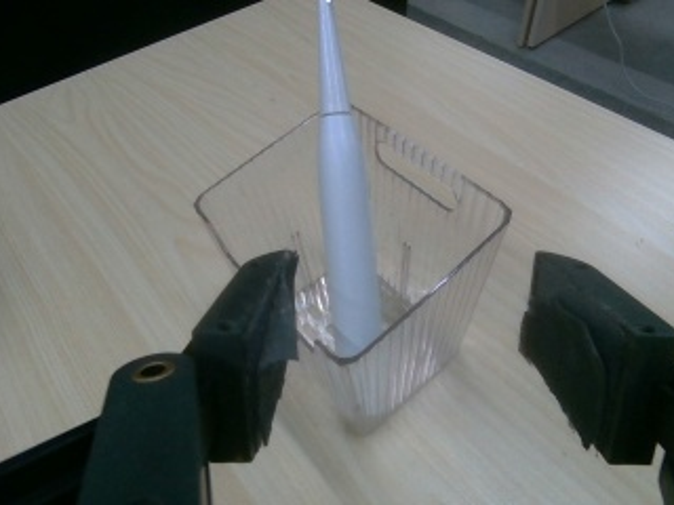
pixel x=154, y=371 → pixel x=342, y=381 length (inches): 4.5
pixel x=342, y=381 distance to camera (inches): 6.9
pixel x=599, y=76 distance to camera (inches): 56.6
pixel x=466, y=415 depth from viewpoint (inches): 9.6
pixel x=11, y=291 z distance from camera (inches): 12.7
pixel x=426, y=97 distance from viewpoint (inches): 16.6
